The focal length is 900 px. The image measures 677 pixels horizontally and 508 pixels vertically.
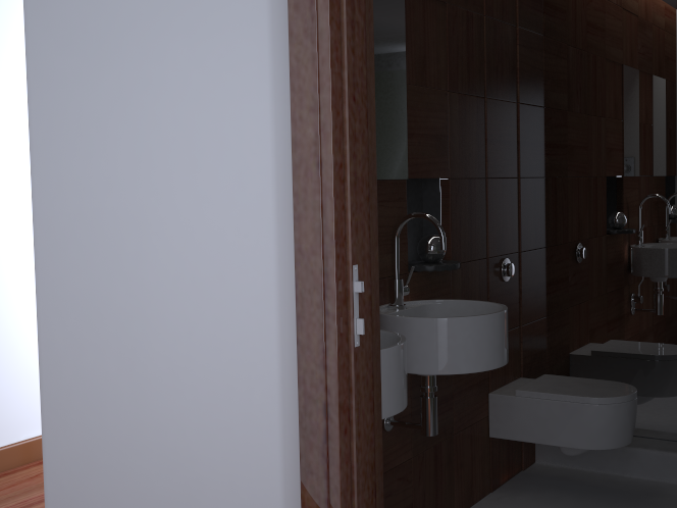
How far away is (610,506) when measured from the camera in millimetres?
3444

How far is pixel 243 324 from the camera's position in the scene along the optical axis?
5.45 ft

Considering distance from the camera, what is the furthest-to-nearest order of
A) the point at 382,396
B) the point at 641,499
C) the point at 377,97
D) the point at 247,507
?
the point at 641,499 > the point at 377,97 > the point at 382,396 > the point at 247,507

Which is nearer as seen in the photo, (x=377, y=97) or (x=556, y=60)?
(x=377, y=97)

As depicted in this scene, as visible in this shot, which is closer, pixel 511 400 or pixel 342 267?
pixel 342 267

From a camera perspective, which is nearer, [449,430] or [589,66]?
[449,430]

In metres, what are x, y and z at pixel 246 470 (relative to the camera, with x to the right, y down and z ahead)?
(-0.17, 0.40, 1.68)

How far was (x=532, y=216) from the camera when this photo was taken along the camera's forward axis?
155 inches

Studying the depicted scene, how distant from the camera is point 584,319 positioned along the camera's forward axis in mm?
3996

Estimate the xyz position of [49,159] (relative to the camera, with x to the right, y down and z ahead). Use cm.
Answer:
(-60, -20, 192)

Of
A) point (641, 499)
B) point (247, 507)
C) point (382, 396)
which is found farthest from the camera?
point (641, 499)

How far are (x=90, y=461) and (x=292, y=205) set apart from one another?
0.75 metres

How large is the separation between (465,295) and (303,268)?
1.99 meters

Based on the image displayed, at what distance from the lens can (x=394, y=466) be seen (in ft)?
9.85

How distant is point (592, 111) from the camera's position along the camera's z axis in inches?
154

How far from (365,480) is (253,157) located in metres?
0.60

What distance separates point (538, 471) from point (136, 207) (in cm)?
266

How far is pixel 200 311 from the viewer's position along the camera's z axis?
172 cm

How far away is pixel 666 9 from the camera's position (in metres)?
3.69

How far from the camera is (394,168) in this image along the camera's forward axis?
2.95m

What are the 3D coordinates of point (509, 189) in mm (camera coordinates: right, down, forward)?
(712, -270, 3728)

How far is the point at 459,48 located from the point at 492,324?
1.18m

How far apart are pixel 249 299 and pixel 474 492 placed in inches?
85.3
